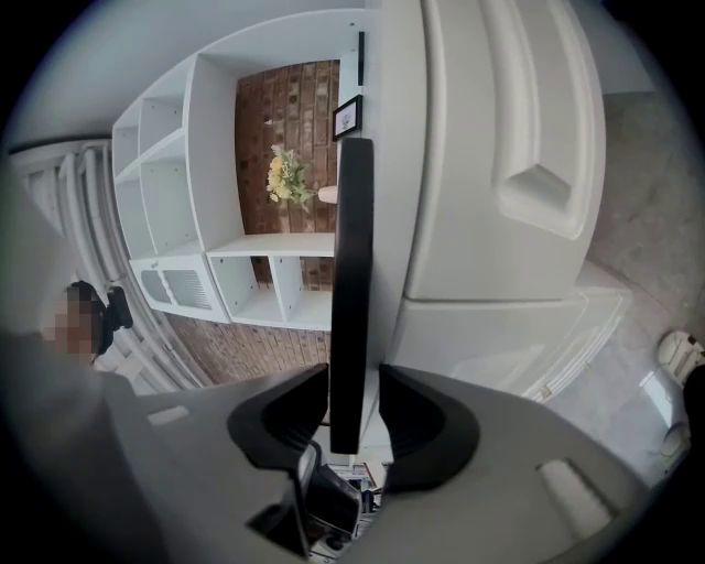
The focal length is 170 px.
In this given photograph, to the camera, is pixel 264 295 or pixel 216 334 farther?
pixel 216 334

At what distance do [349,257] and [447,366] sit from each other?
0.345 feet

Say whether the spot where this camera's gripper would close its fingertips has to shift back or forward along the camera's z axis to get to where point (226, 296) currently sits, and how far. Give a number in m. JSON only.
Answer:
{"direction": "forward", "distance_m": 0.418}

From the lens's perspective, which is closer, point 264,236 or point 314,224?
point 264,236

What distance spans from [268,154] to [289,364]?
1307mm

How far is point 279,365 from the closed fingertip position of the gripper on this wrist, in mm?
1350

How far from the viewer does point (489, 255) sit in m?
0.063

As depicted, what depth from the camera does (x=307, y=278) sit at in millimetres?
803

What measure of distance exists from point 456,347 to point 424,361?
24 millimetres

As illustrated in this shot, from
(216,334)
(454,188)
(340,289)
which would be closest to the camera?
(454,188)

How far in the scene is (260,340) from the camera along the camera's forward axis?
104.6 cm

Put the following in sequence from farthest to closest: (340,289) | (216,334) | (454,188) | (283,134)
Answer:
(216,334) → (283,134) → (340,289) → (454,188)

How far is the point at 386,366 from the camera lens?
106 mm

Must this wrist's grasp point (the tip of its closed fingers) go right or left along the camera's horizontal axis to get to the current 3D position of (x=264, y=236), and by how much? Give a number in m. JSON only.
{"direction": "left", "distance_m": 0.340}

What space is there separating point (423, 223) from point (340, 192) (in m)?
0.049

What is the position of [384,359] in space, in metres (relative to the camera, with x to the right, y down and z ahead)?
(0.022, 0.054, 0.110)

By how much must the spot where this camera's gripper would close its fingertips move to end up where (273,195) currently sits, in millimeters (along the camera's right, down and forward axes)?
(-247, -330, 361)

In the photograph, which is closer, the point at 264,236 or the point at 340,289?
the point at 340,289

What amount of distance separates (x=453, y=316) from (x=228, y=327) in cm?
135.7

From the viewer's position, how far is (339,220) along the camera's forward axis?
83 mm

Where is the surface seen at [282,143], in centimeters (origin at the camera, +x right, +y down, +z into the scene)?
(-28.2, -55.4, 52.2)

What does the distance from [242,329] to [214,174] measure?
96.1 cm

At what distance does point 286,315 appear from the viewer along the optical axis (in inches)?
21.52

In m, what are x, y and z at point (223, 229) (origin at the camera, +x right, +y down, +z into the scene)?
(-0.476, -0.193, 0.503)

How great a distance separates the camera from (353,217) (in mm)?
83

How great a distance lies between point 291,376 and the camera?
0.277 feet

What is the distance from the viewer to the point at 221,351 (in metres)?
1.156
